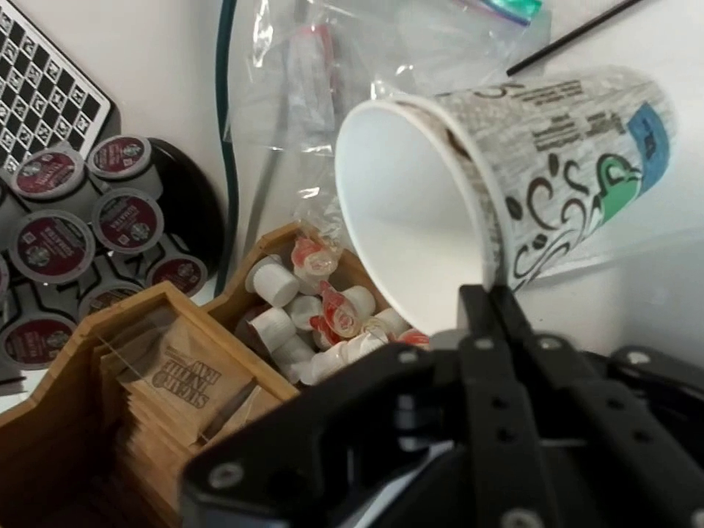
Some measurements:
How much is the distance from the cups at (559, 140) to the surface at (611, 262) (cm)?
around 16.5 cm
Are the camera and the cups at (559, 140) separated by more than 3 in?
yes
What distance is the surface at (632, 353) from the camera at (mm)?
around 118 mm
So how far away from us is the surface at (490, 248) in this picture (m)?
around 0.153 m
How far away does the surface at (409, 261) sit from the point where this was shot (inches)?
around 8.9 in
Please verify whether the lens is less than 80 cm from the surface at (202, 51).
yes
